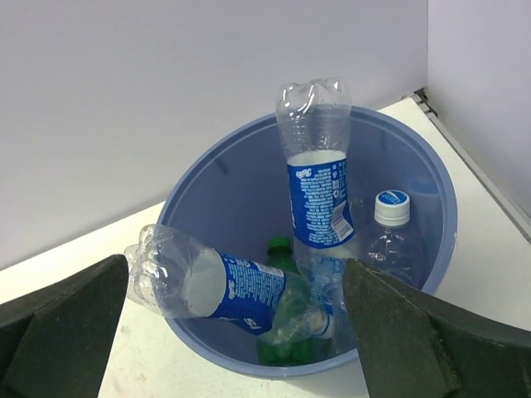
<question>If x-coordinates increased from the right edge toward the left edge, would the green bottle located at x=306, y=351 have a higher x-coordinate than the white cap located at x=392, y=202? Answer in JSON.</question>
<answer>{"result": "yes"}</answer>
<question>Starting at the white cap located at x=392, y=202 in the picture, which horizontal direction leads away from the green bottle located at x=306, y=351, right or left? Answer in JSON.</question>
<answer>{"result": "right"}</answer>
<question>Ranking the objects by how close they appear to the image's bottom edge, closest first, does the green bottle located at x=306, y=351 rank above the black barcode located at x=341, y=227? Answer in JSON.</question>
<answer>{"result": "yes"}</answer>
